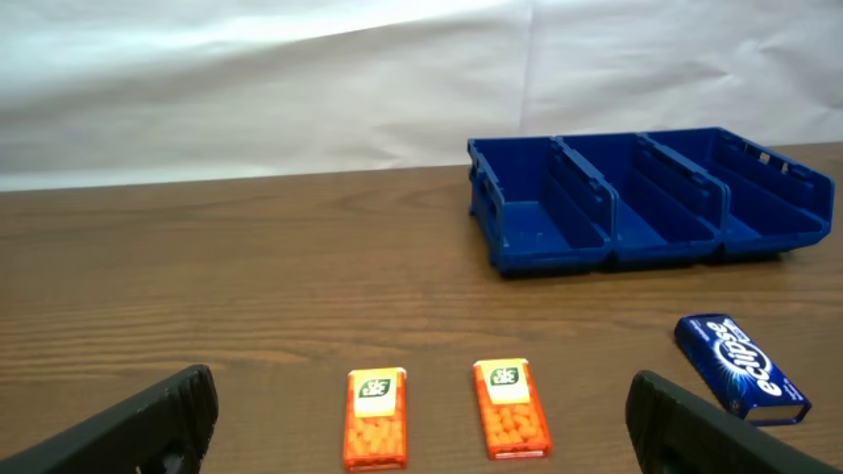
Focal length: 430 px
Input: Find the displacement vector from the gripper fingertips to the blue pack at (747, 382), in inches, with components along the camera axes, x right, y down, z forward.
Output: (8.1, 2.1, 6.4)
